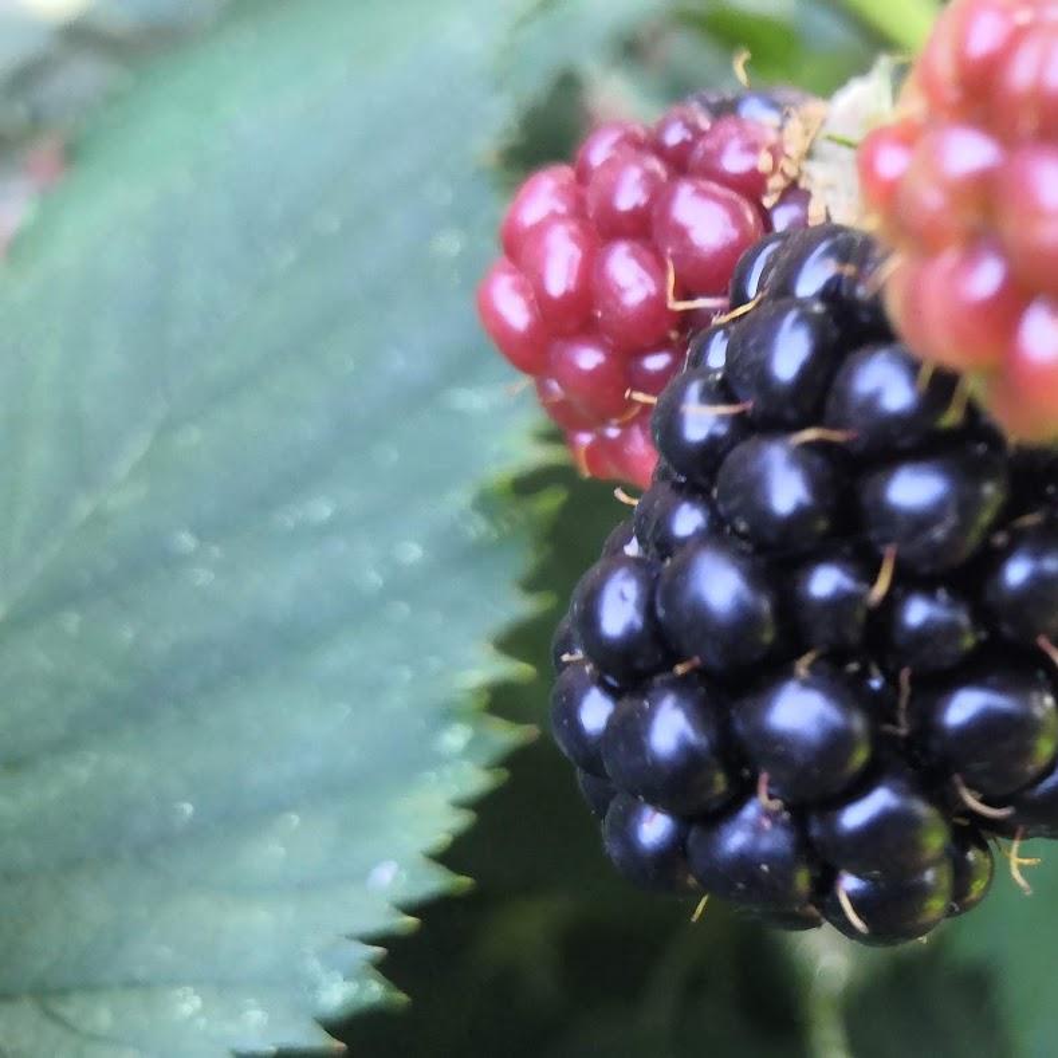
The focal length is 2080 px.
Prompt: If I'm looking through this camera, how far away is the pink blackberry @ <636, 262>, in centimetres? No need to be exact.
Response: About 7 centimetres

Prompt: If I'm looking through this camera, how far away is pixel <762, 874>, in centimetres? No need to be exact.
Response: About 6 centimetres

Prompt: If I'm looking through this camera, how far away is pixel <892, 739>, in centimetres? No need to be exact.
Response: About 6 centimetres

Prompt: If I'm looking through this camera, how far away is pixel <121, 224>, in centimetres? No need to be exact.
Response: About 10 centimetres

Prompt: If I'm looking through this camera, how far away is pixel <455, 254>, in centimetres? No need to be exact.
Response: About 9 centimetres

